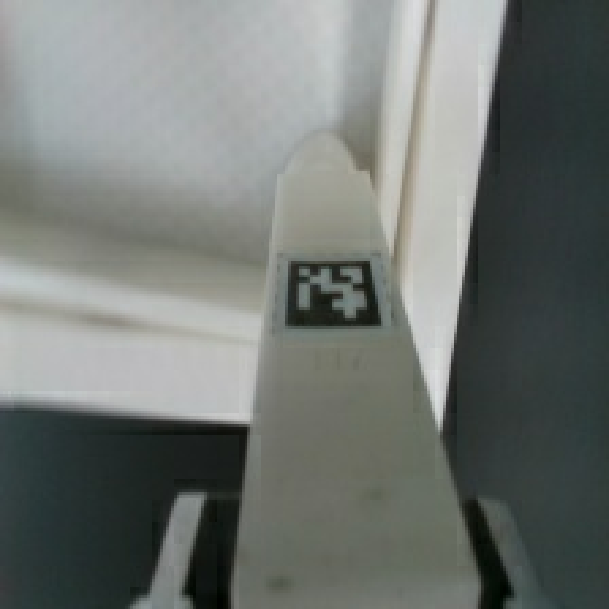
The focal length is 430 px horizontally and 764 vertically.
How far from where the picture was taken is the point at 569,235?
7.37 inches

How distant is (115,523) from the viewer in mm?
222

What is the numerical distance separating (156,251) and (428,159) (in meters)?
0.11

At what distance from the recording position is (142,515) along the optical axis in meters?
0.22

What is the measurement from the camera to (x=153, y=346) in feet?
0.56

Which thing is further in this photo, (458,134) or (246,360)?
(246,360)

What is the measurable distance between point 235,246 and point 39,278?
77 mm

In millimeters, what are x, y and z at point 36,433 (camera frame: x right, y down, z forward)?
(-132, 36, 209)

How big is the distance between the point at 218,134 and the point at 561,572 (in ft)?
0.72

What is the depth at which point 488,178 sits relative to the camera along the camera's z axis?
181 millimetres

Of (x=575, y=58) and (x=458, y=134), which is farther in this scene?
(x=575, y=58)

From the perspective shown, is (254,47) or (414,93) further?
(254,47)

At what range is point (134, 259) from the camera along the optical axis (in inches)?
7.07

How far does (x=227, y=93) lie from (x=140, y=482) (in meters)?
0.12

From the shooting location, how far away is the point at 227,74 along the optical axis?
169 millimetres

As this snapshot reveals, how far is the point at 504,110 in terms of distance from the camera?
17.4 centimetres

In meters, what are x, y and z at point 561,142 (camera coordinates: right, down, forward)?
(0.104, -0.036, 0.177)

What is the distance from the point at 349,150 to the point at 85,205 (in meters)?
0.11

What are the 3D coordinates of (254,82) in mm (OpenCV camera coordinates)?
(-22, -48, 170)

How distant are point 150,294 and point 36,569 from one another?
13.0cm

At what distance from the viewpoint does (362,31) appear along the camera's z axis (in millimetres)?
165
